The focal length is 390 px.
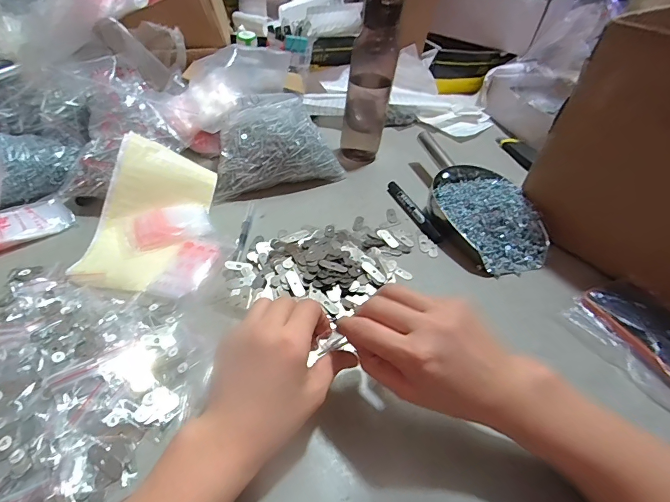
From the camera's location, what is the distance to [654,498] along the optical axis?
27.1cm

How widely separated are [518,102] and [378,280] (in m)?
0.526

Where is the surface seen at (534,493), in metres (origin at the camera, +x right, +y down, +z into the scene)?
(0.151, 0.187, 0.312)

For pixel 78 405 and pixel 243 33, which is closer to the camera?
pixel 78 405

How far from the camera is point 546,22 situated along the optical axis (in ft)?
2.746

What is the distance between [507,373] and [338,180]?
0.401 m

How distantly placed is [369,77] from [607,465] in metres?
0.537

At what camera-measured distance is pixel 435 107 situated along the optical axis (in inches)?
31.27

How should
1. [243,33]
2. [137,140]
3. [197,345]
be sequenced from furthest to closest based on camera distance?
[243,33] → [137,140] → [197,345]

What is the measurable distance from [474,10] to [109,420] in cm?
98.6

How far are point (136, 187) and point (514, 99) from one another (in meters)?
0.689

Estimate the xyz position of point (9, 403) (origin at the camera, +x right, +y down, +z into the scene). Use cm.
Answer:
(-26.2, 12.2, 27.9)

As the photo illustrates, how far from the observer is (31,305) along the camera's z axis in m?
0.356

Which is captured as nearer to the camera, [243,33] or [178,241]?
[178,241]

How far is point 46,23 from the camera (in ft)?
1.625

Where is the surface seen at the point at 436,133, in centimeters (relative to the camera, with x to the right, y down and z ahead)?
(18.7, -22.5, 77.7)

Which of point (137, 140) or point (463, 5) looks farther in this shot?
point (463, 5)

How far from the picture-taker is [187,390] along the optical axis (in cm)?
32.7

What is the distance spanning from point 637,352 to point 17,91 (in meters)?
0.805

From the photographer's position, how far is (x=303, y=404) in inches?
10.59

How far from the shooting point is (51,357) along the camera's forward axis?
1.010ft

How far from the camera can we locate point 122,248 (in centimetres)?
43.8

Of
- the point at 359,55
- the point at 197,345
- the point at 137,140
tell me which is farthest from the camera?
the point at 359,55
